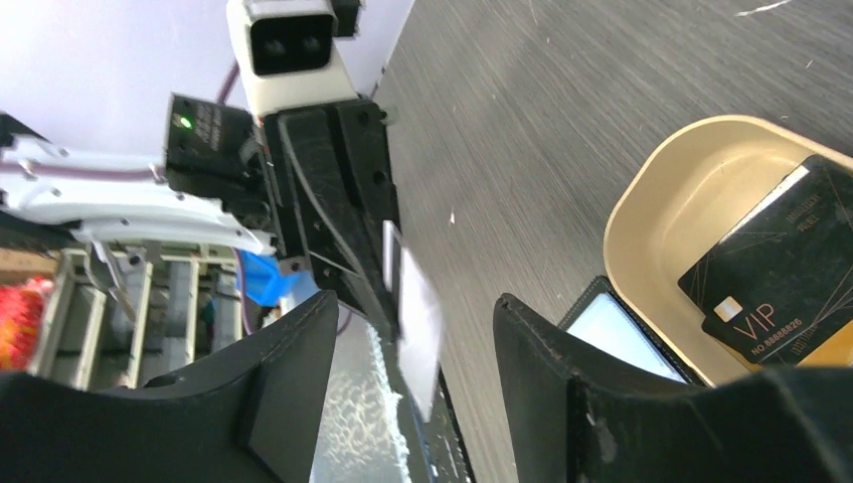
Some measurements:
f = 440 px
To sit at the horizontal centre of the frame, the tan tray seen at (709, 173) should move left.
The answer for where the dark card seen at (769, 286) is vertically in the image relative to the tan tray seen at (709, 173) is down.
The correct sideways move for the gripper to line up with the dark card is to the right.
